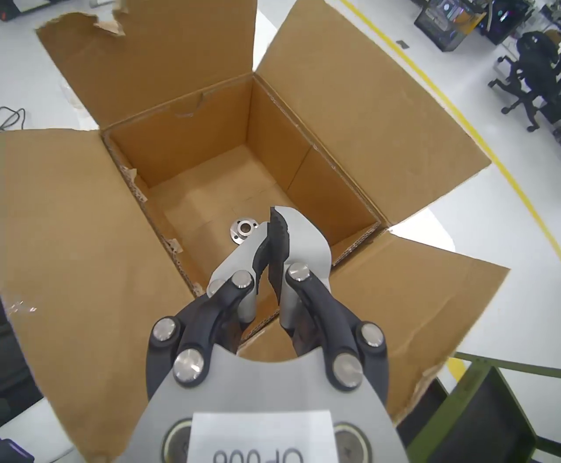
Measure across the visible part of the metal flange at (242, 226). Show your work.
Actual size ≈ 5.2 cm
Endpoints: (231, 238), (251, 218)
Size in the image = sqrt((251 - 231)^2 + (238 - 218)^2) = 28 px
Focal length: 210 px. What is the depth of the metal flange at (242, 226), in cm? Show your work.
Distance = focal length * actual size / size in the image = 210 * 5.2 / 28 = 39.0 cm
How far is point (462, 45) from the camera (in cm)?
206.7
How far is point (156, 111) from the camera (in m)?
0.264
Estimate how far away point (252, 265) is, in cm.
9.7
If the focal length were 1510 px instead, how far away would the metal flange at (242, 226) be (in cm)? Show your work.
Distance = focal length * actual size / size in the image = 1510 * 5.2 / 28 = 280.4 cm
